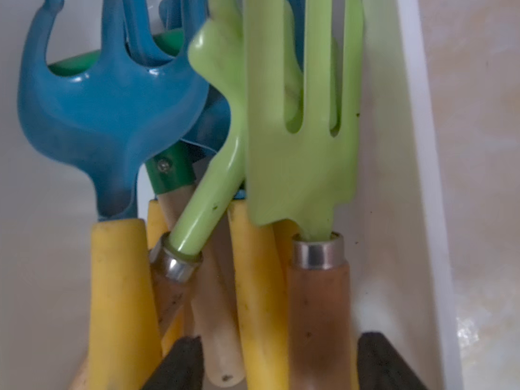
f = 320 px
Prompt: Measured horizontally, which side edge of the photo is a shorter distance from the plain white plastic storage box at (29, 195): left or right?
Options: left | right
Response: left

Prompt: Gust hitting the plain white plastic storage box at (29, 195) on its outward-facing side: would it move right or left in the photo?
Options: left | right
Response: right

